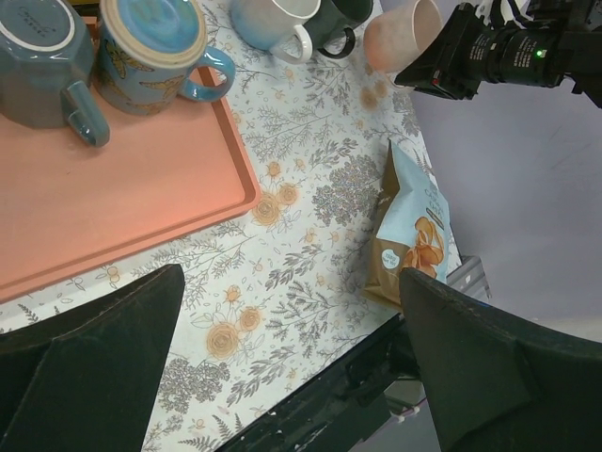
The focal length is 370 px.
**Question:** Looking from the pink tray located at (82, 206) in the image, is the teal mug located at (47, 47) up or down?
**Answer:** Up.

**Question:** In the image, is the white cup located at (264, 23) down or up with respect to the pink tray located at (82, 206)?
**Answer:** Up.

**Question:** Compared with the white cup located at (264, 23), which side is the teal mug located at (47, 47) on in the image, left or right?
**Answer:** Left.

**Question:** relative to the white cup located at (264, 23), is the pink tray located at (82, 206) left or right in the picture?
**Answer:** Left.

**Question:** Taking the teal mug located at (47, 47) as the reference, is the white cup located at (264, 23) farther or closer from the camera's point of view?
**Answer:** Farther.

